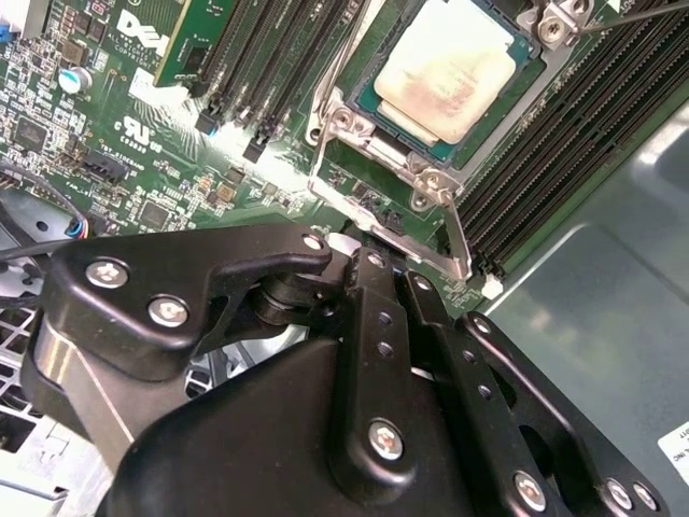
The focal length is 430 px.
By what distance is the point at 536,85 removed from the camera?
6.63 inches

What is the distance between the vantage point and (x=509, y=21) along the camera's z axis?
0.155 meters

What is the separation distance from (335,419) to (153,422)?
0.087 ft

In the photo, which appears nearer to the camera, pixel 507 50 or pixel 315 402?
pixel 315 402

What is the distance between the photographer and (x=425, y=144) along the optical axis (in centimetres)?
17.5

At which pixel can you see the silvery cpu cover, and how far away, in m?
(370, 139), 0.177 m

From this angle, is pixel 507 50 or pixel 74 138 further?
pixel 74 138

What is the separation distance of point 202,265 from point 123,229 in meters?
0.144

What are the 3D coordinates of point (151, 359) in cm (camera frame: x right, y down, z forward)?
(-2.9, 1.5, 6.4)

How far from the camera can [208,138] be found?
0.181 m

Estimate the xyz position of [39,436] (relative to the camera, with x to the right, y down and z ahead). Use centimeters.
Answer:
(-13.0, 7.7, 18.1)

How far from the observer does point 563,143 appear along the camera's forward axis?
180 millimetres

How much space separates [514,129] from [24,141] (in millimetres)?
208

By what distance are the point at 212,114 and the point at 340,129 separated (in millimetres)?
50

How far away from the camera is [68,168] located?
7.38 inches

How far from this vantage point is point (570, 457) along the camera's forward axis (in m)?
0.089

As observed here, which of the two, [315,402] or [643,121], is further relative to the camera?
[643,121]

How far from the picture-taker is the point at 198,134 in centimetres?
18.0

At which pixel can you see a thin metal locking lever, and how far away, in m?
[459, 232], 0.189 m
